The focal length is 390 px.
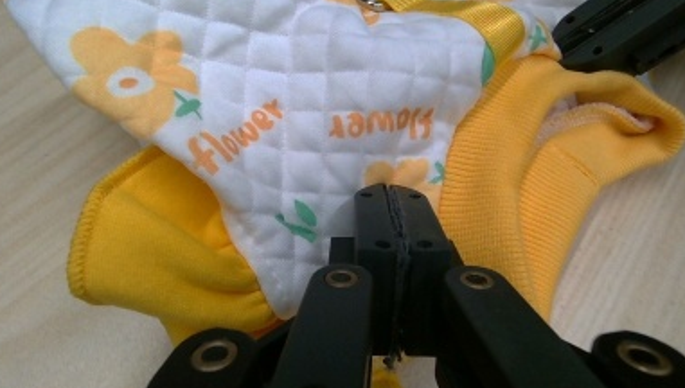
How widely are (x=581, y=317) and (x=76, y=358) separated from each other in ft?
0.465

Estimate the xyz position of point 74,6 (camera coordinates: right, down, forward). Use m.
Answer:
(-0.056, -0.039, 0.084)

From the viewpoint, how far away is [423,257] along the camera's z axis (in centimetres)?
7.3

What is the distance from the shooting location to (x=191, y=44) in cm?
8.7

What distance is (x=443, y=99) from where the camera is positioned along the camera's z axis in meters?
0.094

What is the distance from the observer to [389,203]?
0.089m

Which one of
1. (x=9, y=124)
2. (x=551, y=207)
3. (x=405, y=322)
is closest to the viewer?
(x=405, y=322)

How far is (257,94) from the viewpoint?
0.089 metres

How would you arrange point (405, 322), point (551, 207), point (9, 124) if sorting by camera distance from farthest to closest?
1. point (9, 124)
2. point (551, 207)
3. point (405, 322)

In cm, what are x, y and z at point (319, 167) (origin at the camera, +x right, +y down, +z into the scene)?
(-0.5, -0.6, 9.1)

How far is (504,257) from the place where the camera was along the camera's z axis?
0.280 ft

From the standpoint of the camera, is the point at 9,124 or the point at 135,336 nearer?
the point at 135,336

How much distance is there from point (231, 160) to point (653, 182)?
149mm

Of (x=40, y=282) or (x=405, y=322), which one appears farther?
(x=40, y=282)

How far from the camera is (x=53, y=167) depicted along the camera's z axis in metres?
0.130

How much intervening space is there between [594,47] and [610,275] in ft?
0.250

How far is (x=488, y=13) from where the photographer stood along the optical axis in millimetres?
98

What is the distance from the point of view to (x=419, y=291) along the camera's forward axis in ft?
0.244

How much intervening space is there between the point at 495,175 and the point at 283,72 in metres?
0.055

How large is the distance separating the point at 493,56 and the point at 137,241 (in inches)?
3.64

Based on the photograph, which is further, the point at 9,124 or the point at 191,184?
the point at 9,124

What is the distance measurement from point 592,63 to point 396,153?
0.283ft

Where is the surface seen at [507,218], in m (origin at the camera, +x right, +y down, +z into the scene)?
(0.038, 0.006, 0.088)
